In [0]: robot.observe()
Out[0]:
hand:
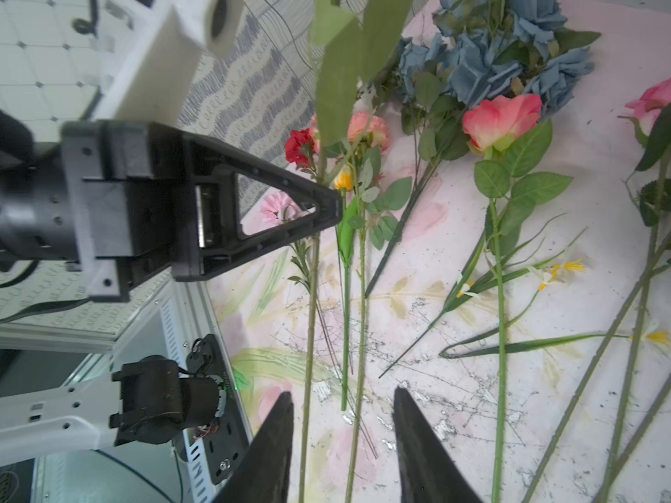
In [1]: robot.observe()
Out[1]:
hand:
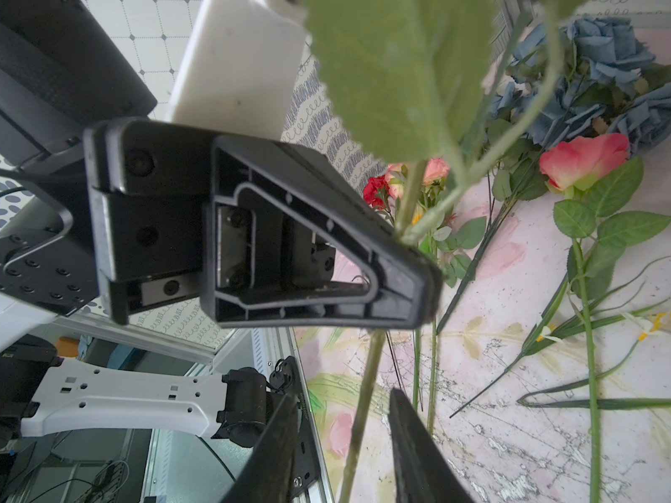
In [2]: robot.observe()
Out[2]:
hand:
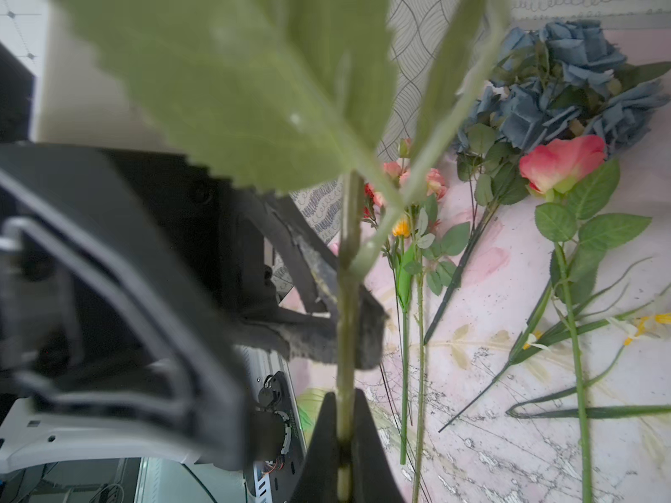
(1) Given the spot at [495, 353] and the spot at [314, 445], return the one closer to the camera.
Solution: spot at [314, 445]
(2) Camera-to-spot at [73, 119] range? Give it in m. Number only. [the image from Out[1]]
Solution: 0.127
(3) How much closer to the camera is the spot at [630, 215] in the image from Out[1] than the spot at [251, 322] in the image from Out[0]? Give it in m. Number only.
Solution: 0.216
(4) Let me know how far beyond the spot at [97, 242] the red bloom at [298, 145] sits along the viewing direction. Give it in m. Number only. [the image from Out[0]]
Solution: 0.378
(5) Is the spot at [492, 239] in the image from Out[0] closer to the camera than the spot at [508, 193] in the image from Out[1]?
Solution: Yes
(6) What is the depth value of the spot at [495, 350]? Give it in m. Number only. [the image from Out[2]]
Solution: 0.319
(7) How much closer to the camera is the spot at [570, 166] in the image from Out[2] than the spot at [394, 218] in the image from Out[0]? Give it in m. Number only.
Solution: 0.106
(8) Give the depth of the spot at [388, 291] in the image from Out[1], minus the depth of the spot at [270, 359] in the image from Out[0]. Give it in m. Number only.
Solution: -0.358
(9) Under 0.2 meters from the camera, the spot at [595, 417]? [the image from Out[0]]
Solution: No
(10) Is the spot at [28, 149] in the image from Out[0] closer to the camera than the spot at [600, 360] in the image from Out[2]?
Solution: Yes
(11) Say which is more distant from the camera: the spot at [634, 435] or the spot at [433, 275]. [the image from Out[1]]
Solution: spot at [634, 435]
